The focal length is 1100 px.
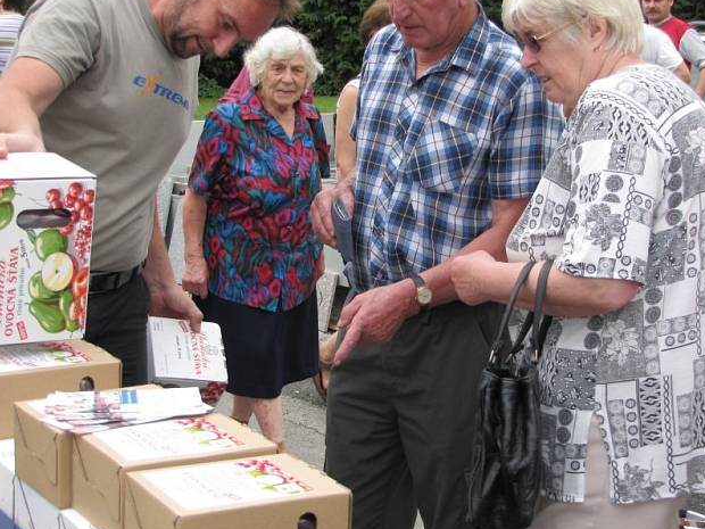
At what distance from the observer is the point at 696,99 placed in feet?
6.89

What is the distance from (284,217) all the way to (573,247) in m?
2.31

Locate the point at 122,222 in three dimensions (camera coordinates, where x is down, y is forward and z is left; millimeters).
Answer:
(-111, 2887, 605)

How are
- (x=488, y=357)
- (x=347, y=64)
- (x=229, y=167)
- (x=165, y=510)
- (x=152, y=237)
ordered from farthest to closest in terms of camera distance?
(x=347, y=64) → (x=229, y=167) → (x=152, y=237) → (x=488, y=357) → (x=165, y=510)

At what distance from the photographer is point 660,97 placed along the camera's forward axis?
2015 mm

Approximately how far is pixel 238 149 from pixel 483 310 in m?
1.69

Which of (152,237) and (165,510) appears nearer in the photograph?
(165,510)

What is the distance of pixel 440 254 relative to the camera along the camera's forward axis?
270cm

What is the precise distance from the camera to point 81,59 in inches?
104

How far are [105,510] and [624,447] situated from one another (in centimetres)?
96

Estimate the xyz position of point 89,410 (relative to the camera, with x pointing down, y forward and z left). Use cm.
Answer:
(28, 211, 50)

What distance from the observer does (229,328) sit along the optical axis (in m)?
4.31

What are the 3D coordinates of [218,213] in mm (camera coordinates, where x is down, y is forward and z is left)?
(-199, 4268, 519)

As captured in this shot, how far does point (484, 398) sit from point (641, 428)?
30cm

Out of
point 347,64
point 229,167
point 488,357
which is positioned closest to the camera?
point 488,357

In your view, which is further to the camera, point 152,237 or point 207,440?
point 152,237

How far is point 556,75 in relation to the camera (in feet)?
7.12

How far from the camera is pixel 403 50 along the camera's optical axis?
285cm

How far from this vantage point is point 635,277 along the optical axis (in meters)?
1.97

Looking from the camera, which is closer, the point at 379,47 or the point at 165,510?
the point at 165,510

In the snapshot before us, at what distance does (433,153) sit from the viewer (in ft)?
8.74

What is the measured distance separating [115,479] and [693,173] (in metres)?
1.16

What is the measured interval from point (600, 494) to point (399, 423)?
2.70ft
